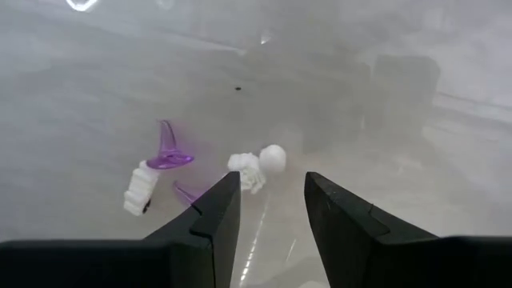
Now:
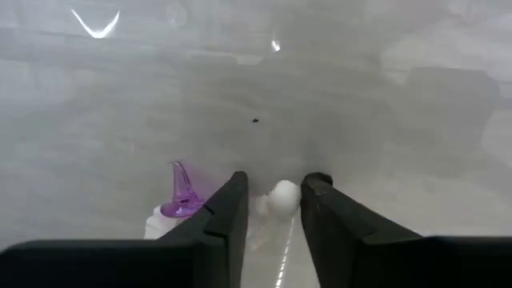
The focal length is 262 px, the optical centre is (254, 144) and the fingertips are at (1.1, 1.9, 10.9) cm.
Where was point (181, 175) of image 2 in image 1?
[167, 133]
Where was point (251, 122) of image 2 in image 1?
[234, 90]
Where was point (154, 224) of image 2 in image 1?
[140, 175]
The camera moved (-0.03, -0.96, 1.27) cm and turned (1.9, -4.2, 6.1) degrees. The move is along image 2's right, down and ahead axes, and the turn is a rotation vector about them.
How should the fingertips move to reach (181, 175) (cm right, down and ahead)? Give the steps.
In image 1: (167, 133)
Lens distortion: small
Without the rotation = (167, 133) rotated by (-1.9, 4.2, -6.1) degrees = (188, 150)
Shift in y = 150 - 175 = -25 px
Pixels from centre = 150 - 144 = 6 px
Depth = (focal length · move down - pixels from centre · move ahead) / shift = (262 · (-0.96) - 6 · 1.27) / (-25) = (-251.52 - 7.62) / (-25) = -259.14 / (-25) = 10.4 cm
Right of the camera = (x - centre x) · depth / focal length = (181 - 254) · 10.4 / 262 = -2.9 cm
Down from the camera = (y - centre y) · depth / focal length = (175 - 144) · 10.4 / 262 = 1.2 cm
Offset = (right, down, depth) - fingertips = (-2.9, 1.2, 10.4) - (1.1, 1.9, 10.9) = (-4.0, -0.7, -0.5) cm
Between the fingers? maybe
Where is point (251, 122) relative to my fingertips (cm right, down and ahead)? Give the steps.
In image 1: (234, 90)
Lens distortion: small
Without the rotation = (234, 90) rotated by (-1.9, 4.2, -6.1) degrees = (248, 101)
Shift in y = 101 - 122 = -21 px
Pixels from centre = 101 - 144 = -43 px
Depth = (focal length · move down - pixels from centre · move ahead) / shift = (262 · (-0.96) - (-43) · 1.27) / (-21) = (-251.52 - (-54.61)) / (-21) = -196.91 / (-21) = 9.4 cm
Right of the camera = (x - centre x) · depth / focal length = (251 - 254) · 9.4 / 262 = -0.1 cm
Down from the camera = (y - centre y) · depth / focal length = (122 - 144) · 9.4 / 262 = -0.8 cm
Offset = (right, down, depth) - fingertips = (-0.1, -0.8, 9.4) - (1.1, 1.9, 10.9) = (-1.2, -2.7, -1.5) cm
Between the fingers? no
